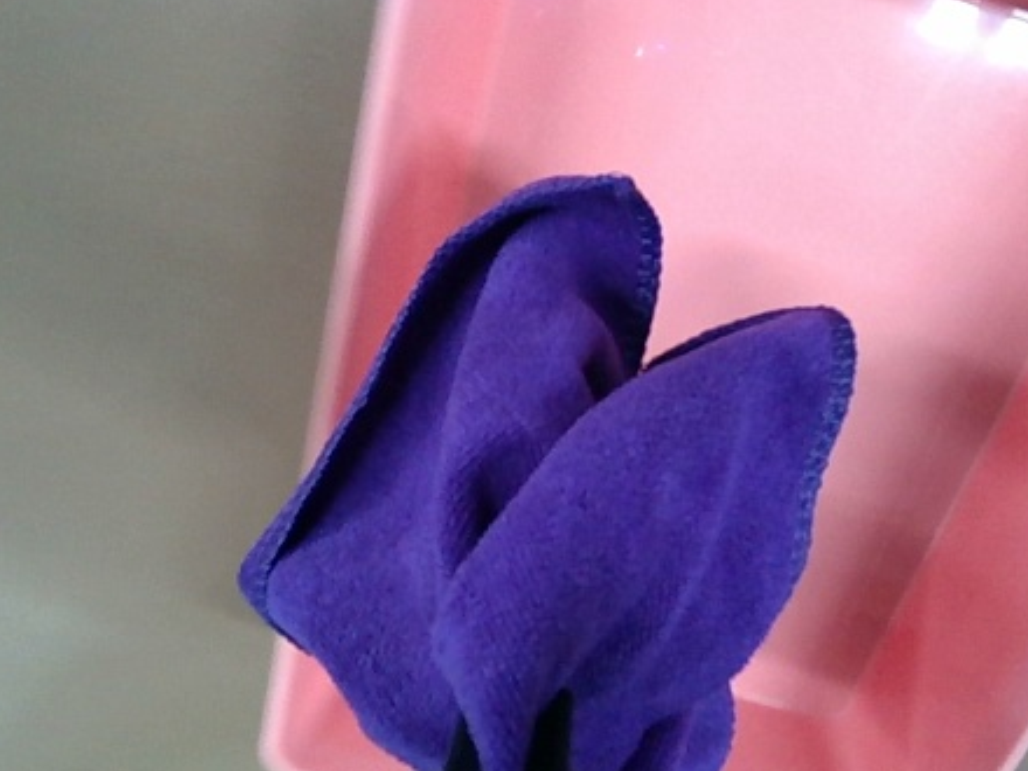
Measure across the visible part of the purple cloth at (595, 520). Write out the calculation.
True size ≈ 10.7 cm
Endpoints: (369, 379), (767, 627)
Size in pixels = √((767 - 369)² + (627 - 379)²) = 469 px
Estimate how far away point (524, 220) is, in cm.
21.6
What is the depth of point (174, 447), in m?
0.38
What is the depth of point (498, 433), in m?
0.19
